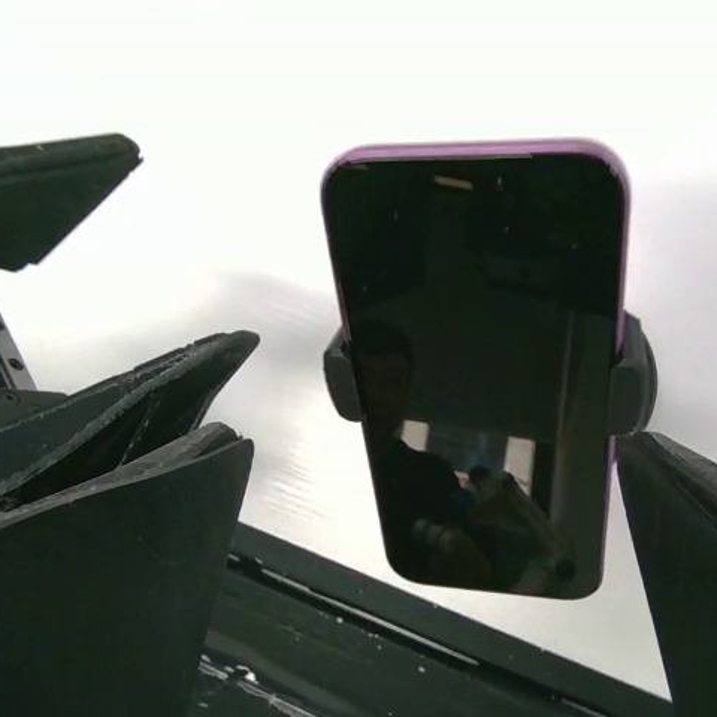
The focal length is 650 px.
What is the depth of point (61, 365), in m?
0.44
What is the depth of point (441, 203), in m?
0.14
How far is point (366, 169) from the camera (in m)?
0.14
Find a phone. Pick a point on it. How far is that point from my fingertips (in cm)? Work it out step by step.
Where the fingertips would meet: pixel (430, 434), depth: about 14.9 cm
Phone: pixel (475, 227), depth: about 14.6 cm
Forward = object depth - fingertip depth = 14.6 - 14.9 = -0.3 cm
Right of the fingertips: about 1.0 cm
Down from the fingertips: about -4.7 cm
Straight-line distance = sqrt(forward^2 + right^2 + down^2) = sqrt((-0.3)^2 + 1.0^2 + (-4.7)^2) = 4.8 cm
